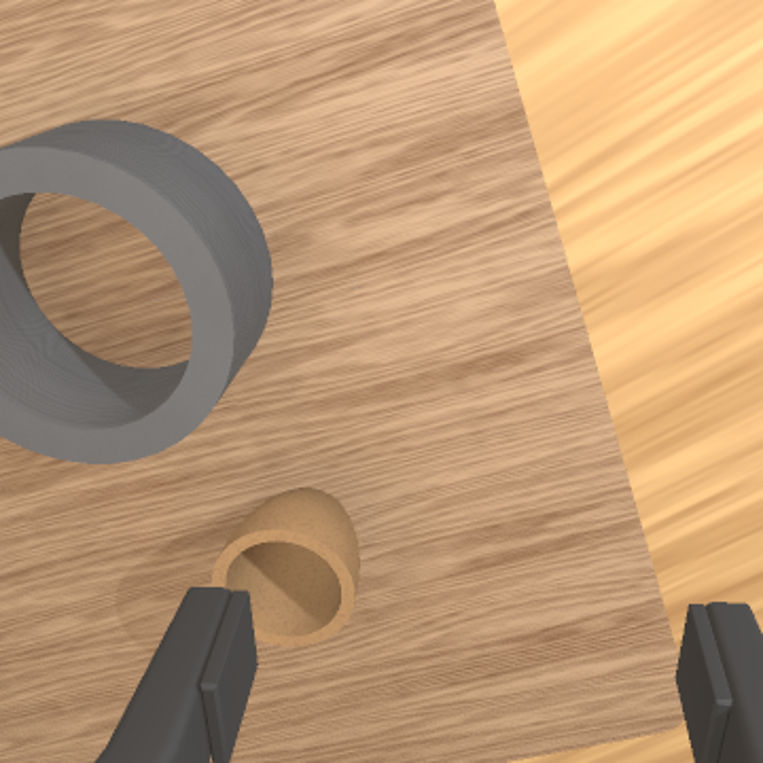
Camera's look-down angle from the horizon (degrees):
64
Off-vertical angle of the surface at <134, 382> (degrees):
0
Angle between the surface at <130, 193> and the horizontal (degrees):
0
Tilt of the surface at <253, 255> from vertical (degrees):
0
